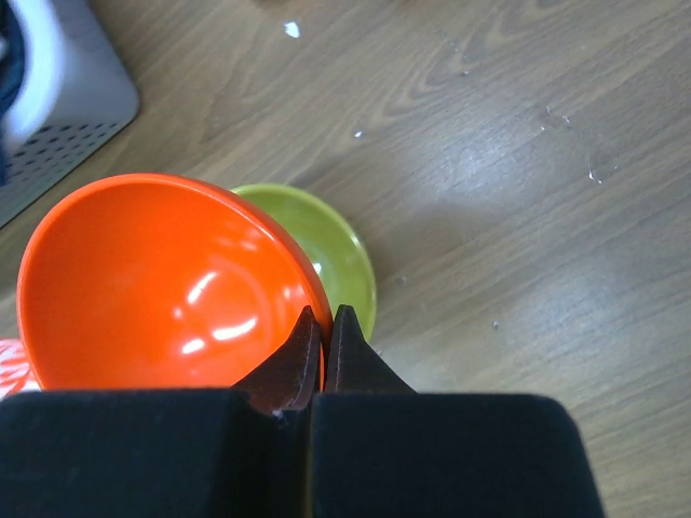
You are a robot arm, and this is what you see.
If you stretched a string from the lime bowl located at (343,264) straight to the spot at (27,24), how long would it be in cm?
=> 17.7 cm
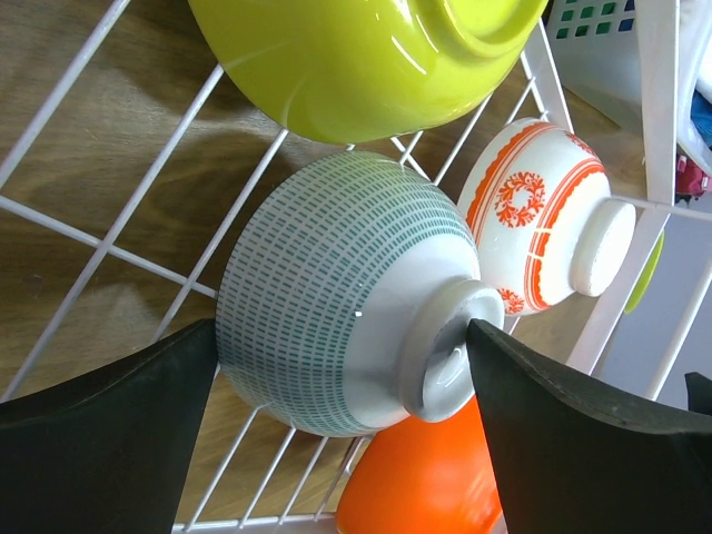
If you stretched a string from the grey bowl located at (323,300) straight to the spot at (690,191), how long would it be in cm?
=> 72.0 cm
